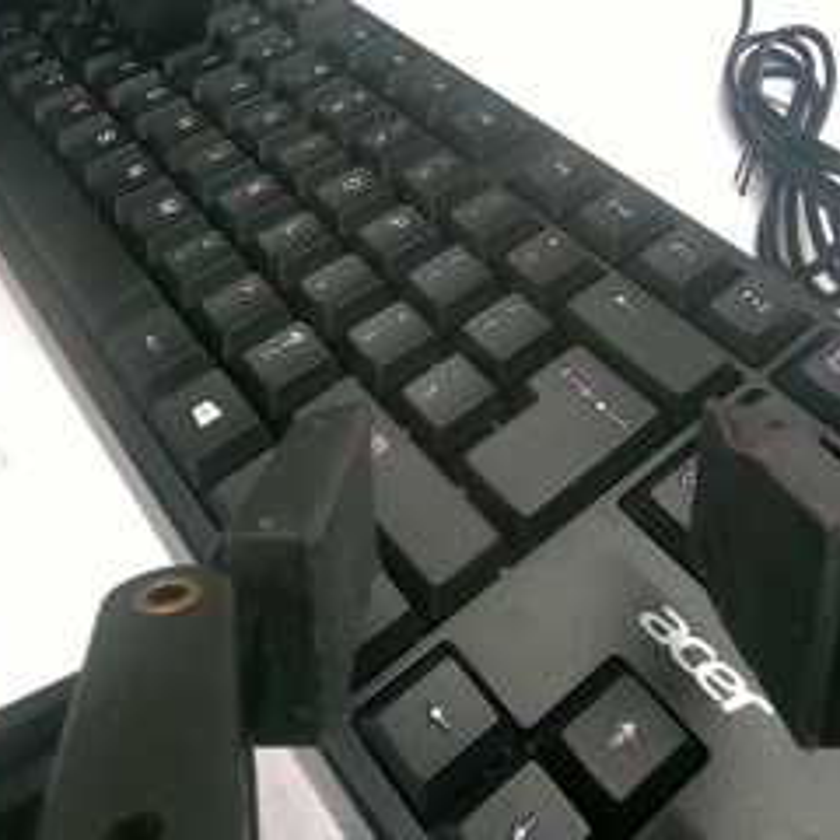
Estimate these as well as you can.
[request] Quick check: width of the Ctrl key at (435,729), in centimeters?
[reply] Approx. 1.7 cm.
[request] Of the keyboard at (302,232) and the Ctrl key at (435,729), which is a longer way from the camera?
[reply] The keyboard.
[request] What is the direct line distance between the Ctrl key at (435,729) and the keyboard at (302,232), in centimeters?
[reply] Approx. 11.1 cm.
